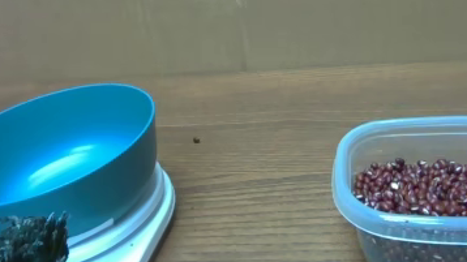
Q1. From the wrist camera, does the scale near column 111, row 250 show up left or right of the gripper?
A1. Left

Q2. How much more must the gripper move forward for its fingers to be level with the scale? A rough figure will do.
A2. 16 centimeters

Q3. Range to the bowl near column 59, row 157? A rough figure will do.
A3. 40 centimeters

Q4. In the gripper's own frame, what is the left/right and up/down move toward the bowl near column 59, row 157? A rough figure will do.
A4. Left by 20 centimeters, then down by 16 centimeters

